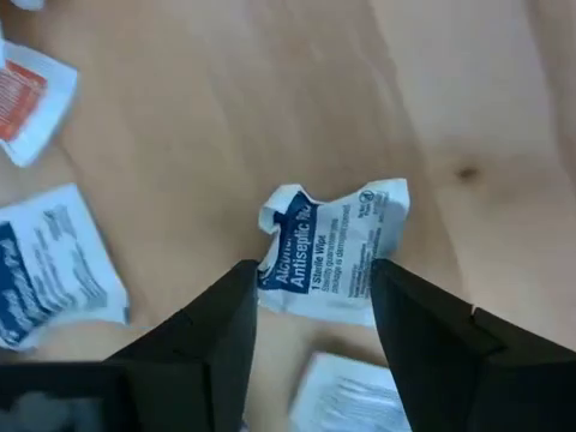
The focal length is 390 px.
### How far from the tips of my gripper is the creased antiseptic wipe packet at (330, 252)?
0.9 cm

